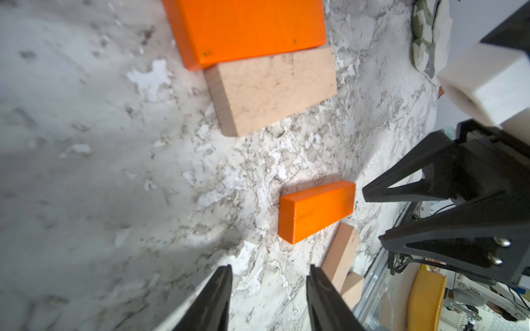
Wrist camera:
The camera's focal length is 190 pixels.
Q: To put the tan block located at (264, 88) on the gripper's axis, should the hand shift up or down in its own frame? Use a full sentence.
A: To aim directly at the tan block located at (264, 88), the end effector must shift, in its own frame, up.
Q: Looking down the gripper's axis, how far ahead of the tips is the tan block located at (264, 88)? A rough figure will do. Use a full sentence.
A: Projected onto the approach axis, the distance from the fingertips to the tan block located at (264, 88) comes to 3 cm.
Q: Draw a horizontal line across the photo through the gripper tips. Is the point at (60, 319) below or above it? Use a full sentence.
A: The point at (60, 319) appears below the gripper tips in the photo.
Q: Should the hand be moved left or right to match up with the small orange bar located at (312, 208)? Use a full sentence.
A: The lateral correction needed for the small orange bar located at (312, 208) is to the right.
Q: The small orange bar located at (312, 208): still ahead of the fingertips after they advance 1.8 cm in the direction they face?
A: Yes.
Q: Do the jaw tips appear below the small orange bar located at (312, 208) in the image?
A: Yes.
